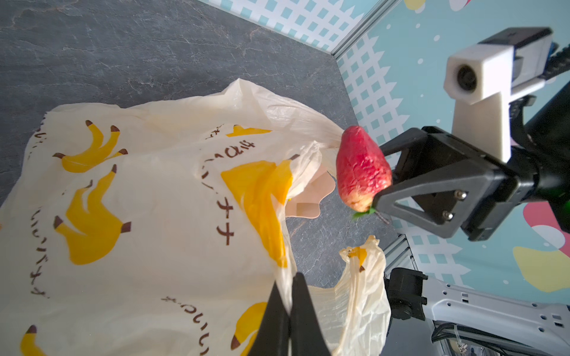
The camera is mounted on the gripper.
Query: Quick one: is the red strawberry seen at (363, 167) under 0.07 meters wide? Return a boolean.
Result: True
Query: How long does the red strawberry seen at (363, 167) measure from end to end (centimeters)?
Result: 6.8
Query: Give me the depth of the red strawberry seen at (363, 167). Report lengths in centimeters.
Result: 16.2
